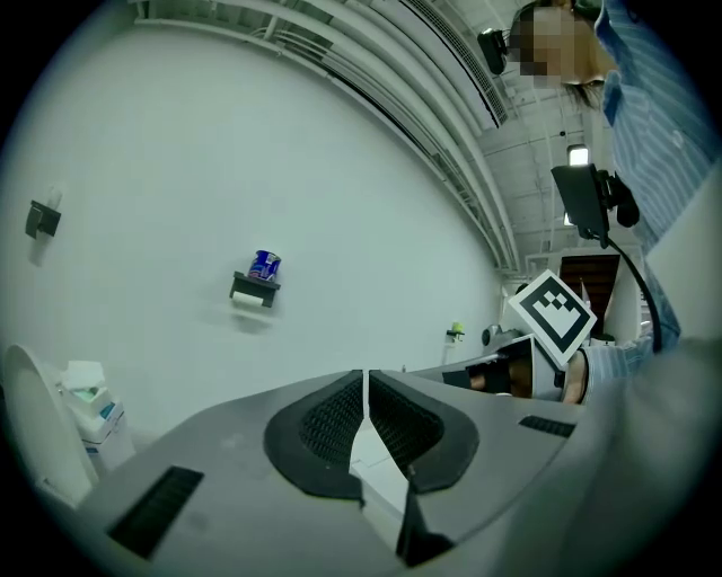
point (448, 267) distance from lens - 1.63 m.
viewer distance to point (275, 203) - 0.67 m.
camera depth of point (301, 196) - 0.74 m.
